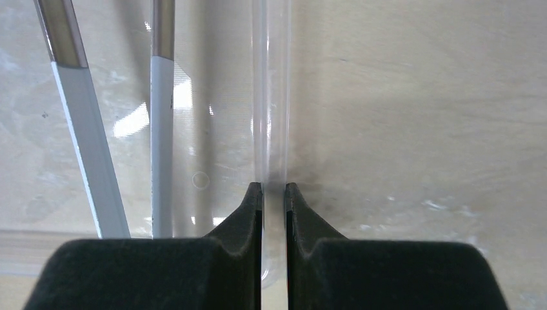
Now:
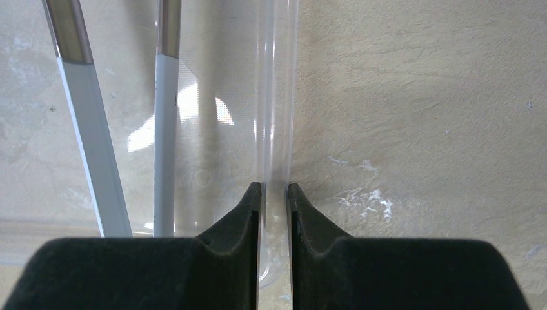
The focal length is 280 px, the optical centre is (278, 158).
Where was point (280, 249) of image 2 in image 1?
hidden
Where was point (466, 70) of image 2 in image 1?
out of view
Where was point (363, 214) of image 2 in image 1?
hidden
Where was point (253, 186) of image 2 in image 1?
on the gripper
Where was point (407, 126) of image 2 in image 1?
[512, 174]
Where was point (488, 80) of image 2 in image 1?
out of view
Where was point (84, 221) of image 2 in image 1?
hidden
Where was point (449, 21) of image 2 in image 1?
out of view
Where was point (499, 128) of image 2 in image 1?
out of view
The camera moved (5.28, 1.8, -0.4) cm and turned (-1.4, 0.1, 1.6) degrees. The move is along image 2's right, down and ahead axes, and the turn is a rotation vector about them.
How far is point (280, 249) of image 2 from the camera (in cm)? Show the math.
Match in image 1: hidden, so can't triangulate
Estimated depth ≈ 17.1 cm
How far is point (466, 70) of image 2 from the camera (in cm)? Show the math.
Match in image 1: out of view, so can't triangulate
Estimated depth ≈ 13.7 cm
